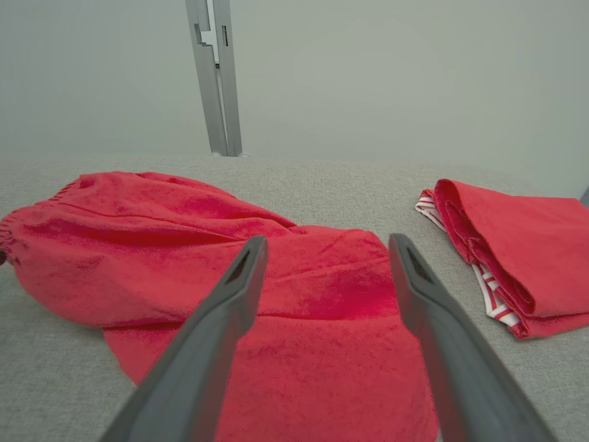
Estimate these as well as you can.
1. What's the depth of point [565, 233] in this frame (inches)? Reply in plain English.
Along the camera's viewing axis, point [565, 233] is 10.0 in out.
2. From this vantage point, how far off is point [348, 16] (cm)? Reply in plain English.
The camera sees point [348, 16] at a depth of 56.3 cm.
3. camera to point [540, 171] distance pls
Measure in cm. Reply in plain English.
Point [540, 171] appears at a camera distance of 72.5 cm.
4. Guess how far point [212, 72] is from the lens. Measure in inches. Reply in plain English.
Looking through the camera, point [212, 72] is about 25.1 in away.
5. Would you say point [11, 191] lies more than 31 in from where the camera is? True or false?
false
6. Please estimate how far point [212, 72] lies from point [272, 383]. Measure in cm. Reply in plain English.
A string stretched from point [212, 72] to point [272, 383] would measure 63.9 cm.
